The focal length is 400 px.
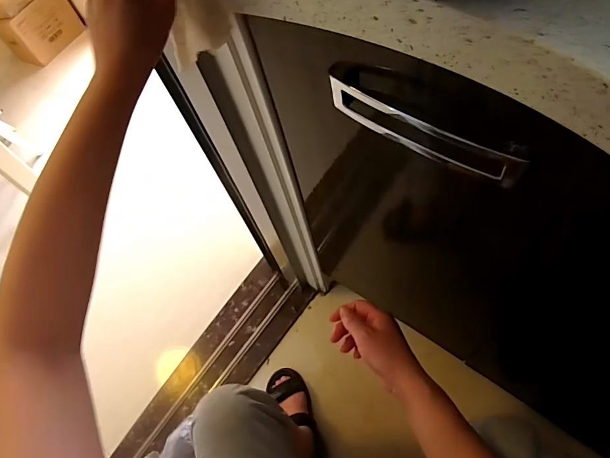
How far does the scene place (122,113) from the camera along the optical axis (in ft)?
0.882

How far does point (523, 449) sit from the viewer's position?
0.349 m

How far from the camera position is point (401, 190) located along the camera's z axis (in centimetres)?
107.6

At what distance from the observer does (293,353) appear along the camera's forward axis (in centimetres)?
91.3

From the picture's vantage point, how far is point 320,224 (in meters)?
1.032

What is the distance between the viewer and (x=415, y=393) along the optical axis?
14.56 inches

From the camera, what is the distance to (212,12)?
0.302 meters

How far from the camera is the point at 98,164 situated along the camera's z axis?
25.8 centimetres

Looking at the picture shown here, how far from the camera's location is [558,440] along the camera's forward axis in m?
0.650
